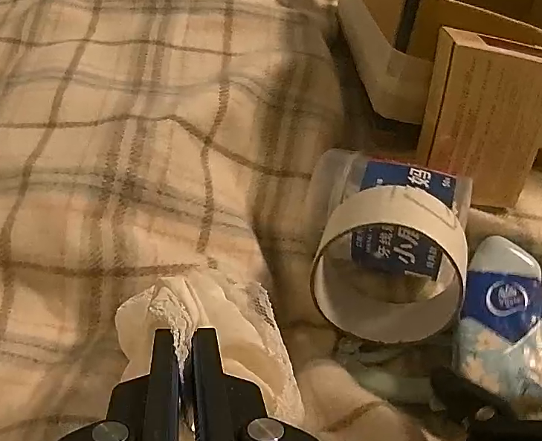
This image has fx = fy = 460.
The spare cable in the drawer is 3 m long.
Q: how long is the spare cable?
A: The spare cable is 3 m long.
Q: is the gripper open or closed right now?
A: The gripper looks closed, with its two black fingers nearly together.
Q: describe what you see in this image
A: A black gripper is at a crumpled cream cloth on a plaid fabric surface, with a white ring, a clear container with a blue label, a blue and white item and some boxes to the right.
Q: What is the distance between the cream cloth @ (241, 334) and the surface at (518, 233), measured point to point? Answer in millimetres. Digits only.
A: 210
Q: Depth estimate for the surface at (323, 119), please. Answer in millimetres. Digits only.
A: 289
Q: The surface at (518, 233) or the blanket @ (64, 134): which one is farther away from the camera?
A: surface at (518, 233)
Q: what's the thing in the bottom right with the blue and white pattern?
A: It's a small packet or container with a blue and white printed design.
